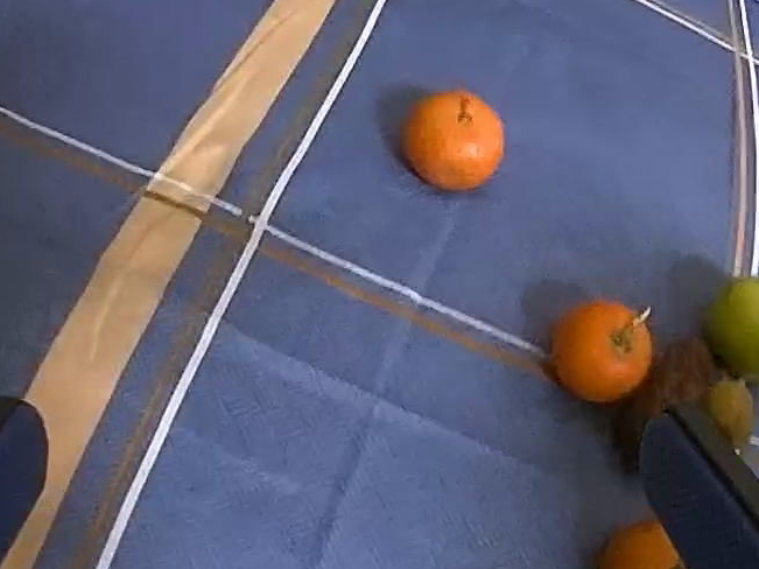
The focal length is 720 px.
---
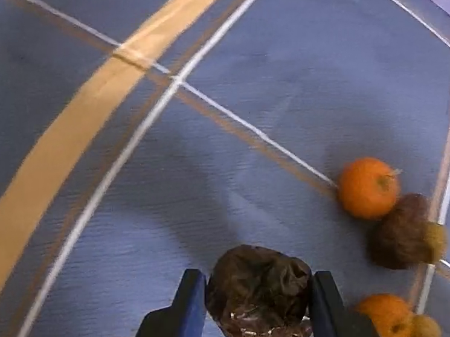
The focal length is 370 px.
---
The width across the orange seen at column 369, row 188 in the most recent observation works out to 37mm.
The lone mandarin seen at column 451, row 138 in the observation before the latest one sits 262mm from the camera.
